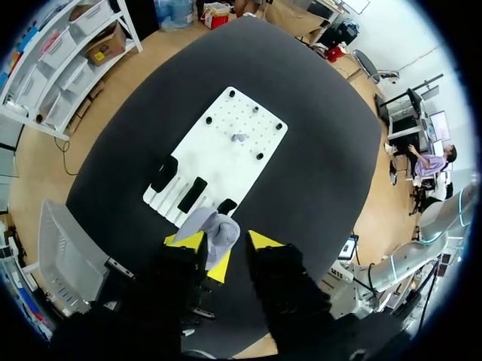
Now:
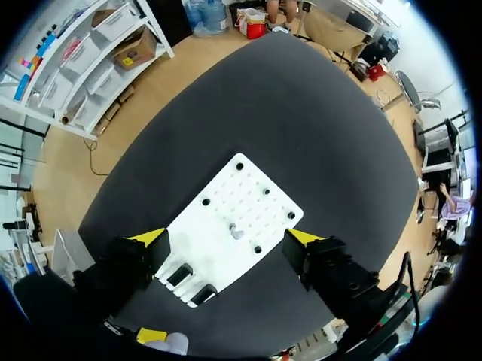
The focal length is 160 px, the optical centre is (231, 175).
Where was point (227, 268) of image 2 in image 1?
[236, 181]
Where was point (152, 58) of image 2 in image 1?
[122, 52]
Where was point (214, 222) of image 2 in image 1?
[217, 137]
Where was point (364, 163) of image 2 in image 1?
[325, 98]
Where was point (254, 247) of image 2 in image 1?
[256, 154]
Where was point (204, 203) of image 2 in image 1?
[207, 121]
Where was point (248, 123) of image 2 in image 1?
[233, 70]
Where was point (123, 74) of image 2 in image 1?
[94, 69]
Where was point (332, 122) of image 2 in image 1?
[295, 71]
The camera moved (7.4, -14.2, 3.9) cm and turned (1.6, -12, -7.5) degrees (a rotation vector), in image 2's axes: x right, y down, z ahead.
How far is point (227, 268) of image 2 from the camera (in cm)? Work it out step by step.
Match in image 1: (236, 181)
Lens distortion: too large to triangulate
Estimated depth: about 24.9 cm
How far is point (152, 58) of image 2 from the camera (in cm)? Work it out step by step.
Match in image 1: (122, 52)
Lens distortion: too large to triangulate
Estimated depth: about 98.8 cm
